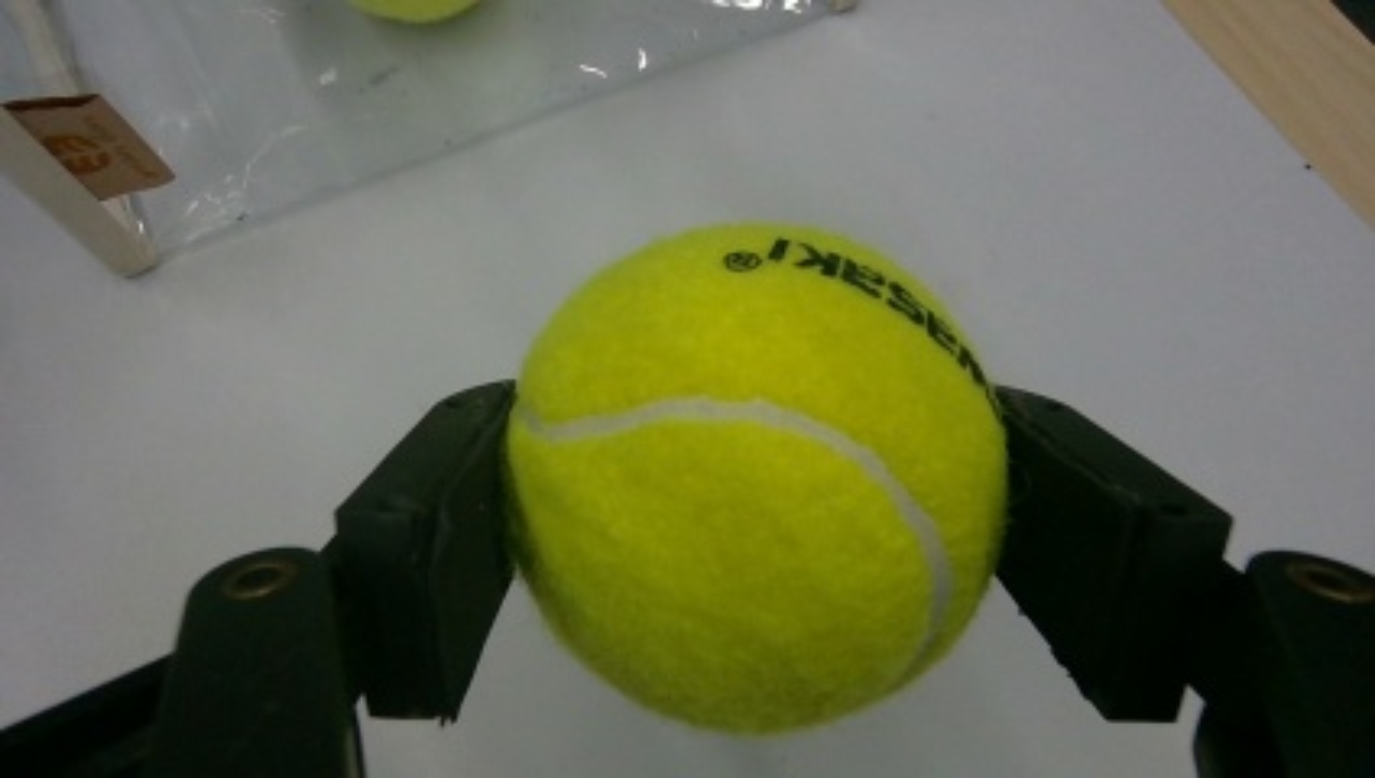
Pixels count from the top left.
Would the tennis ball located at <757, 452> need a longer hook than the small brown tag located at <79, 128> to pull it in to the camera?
No
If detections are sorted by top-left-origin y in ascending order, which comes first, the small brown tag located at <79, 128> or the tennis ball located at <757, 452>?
The small brown tag
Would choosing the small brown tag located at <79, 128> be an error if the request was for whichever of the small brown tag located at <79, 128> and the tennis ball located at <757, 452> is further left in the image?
No
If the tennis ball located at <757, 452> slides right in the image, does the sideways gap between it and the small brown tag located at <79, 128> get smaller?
No
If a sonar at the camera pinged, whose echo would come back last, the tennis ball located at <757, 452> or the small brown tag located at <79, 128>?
The small brown tag
